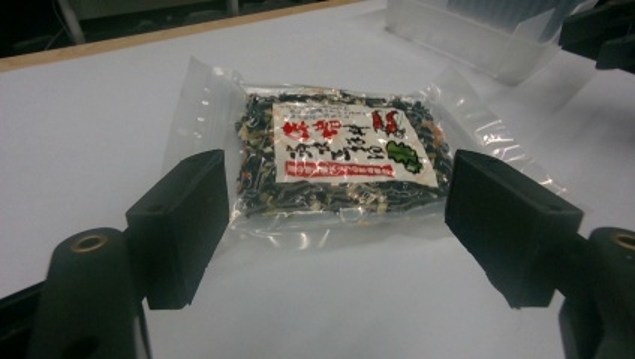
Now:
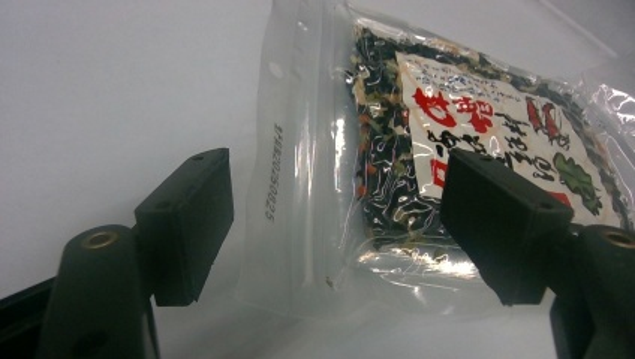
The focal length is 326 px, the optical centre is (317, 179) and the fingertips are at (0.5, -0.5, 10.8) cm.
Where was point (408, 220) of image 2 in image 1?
[268, 198]
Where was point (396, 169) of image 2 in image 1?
[262, 172]
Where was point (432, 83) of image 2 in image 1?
[297, 116]
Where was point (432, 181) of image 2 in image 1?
[284, 173]
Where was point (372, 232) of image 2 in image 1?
[246, 209]
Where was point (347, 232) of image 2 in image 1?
[234, 213]
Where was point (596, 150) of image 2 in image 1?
[431, 134]
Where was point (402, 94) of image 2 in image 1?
[273, 128]
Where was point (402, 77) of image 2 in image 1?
[274, 118]
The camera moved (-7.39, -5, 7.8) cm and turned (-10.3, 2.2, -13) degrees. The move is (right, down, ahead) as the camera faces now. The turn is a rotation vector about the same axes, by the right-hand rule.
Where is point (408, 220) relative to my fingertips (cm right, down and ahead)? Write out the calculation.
In image 1: (268, 198)
Lens distortion: small
Without the rotation = (268, 198) rotated by (10.3, -2.2, 13) degrees = (258, 126)
Disparity in x = 258 - 408 = -150 px
Pixels from centre = 258 - 317 = -59 px
Depth = (focal length * move right - pixels from centre * move ahead) / disparity = (326 * (-7.39) - (-59) * 7.8) / (-150) = (-2409.14 - (-460.2)) / (-150) = -1948.94 / (-150) = 13.0 cm
Right of the camera = (x - centre x) * depth / focal length = (408 - 317) * 13.0 / 326 = 3.6 cm
Down from the camera = (y - centre y) * depth / focal length = (220 - 179) * 13.0 / 326 = 1.6 cm
Offset = (right, down, depth) - fingertips = (3.6, 1.6, 13.0) - (0.5, -0.5, 10.8) = (3.1, 2.1, 2.2) cm
Is that point where the fingertips would close? no
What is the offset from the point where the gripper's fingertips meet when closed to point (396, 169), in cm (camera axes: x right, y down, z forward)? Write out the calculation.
In image 1: (262, 172)
Lens distortion: small
Without the rotation = (262, 172) rotated by (10.3, -2.2, 13) degrees = (257, 99)
Disparity in x = 257 - 396 = -139 px
Pixels from centre = 257 - 317 = -60 px
Depth = (focal length * move right - pixels from centre * move ahead) / disparity = (326 * (-7.39) - (-60) * 7.8) / (-139) = (-2409.14 - (-468)) / (-139) = -1941.14 / (-139) = 14.0 cm
Right of the camera = (x - centre x) * depth / focal length = (396 - 317) * 14.0 / 326 = 3.4 cm
Down from the camera = (y - centre y) * depth / focal length = (169 - 179) * 14.0 / 326 = -0.4 cm
Offset = (right, down, depth) - fingertips = (3.4, -0.4, 14.0) - (0.5, -0.5, 10.8) = (2.9, 0.1, 3.2) cm
Is that point where the fingertips would close? no
